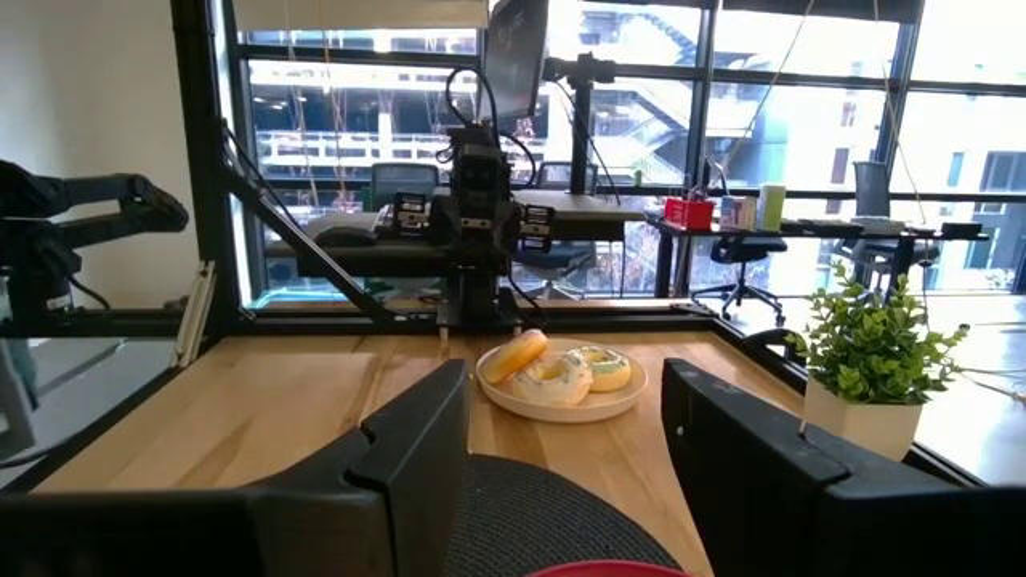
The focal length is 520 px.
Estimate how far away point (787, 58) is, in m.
3.376
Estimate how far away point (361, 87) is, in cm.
325.8
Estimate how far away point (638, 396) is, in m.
0.574
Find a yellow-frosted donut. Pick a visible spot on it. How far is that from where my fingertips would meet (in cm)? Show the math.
Where the fingertips would meet: at (573, 379), depth ≈ 10.9 cm
Yellow-frosted donut: at (525, 347), depth ≈ 56.0 cm
Ahead = object depth - fingertip depth = 56.0 - 10.9 = 45.1 cm
Right of the fingertips ≈ -0.9 cm
Down from the fingertips ≈ 4.2 cm
Distance = √(ahead² + right² + down²) = √(45.1² + (-0.9)² + 4.2²) = 45.3 cm
